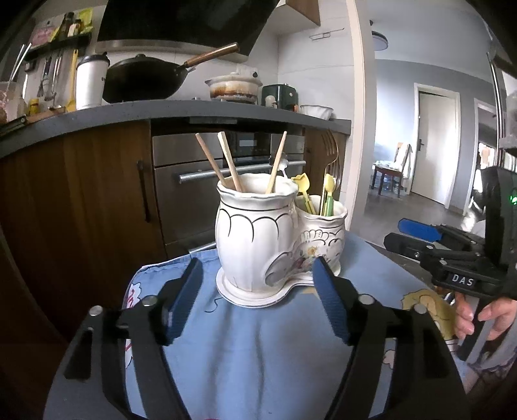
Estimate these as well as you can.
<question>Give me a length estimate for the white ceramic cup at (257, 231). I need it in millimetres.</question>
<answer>151 mm</answer>
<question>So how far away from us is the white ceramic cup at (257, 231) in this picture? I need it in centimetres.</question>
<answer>18.2 cm</answer>
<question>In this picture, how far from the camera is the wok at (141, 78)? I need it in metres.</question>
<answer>0.427 m</answer>
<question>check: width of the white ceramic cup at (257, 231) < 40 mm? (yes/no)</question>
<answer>no</answer>
